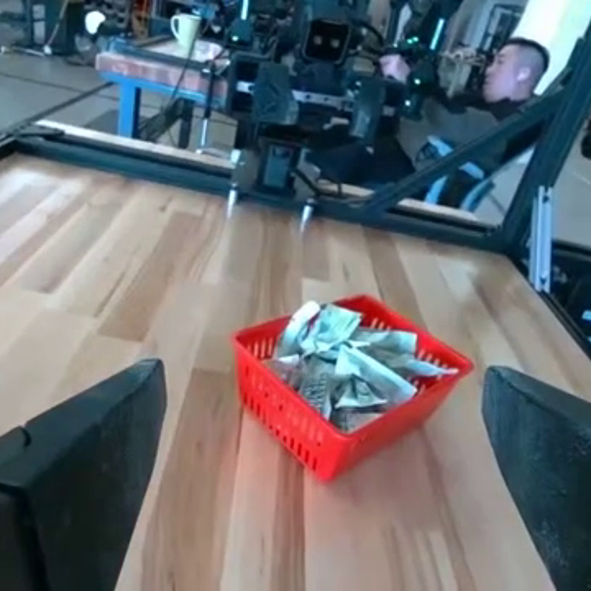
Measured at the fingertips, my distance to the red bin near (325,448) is 8.7 inches.
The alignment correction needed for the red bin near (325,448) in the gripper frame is 0.5 inches to the right and 5.4 inches down.
